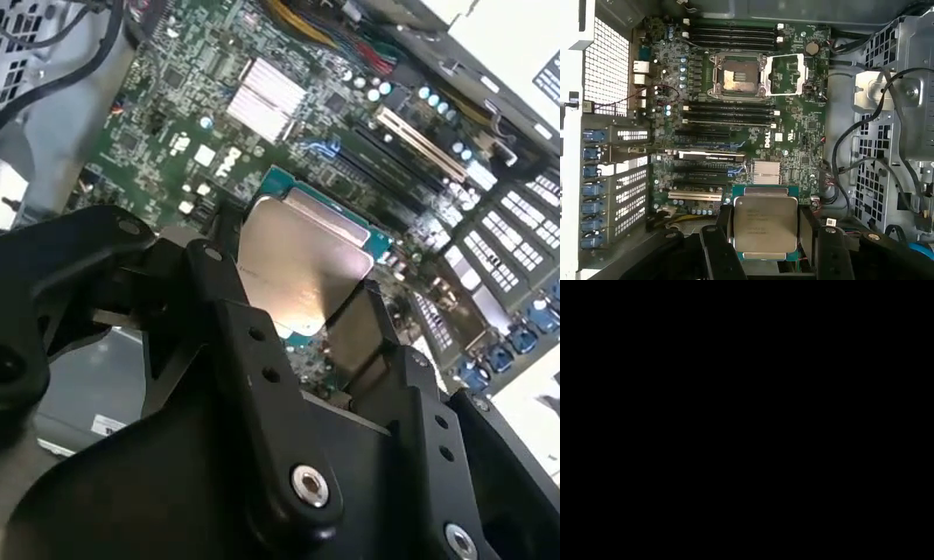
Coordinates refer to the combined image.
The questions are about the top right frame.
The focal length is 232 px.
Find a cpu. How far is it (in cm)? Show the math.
Location: (765, 224)
Edges: (764, 258), (765, 185)
Apparent span = √((765 - 764)² + (258 - 185)²) = 73 px
Real span ≈ 4.9 cm
Distance from the camera = focal length × real span / apparent span = 232 × 4.9 / 73 = 15.6 cm
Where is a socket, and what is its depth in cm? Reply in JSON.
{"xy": [735, 78], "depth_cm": 37.4}
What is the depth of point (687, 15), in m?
0.365
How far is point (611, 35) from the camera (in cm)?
29.3
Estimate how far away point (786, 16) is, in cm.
36.0
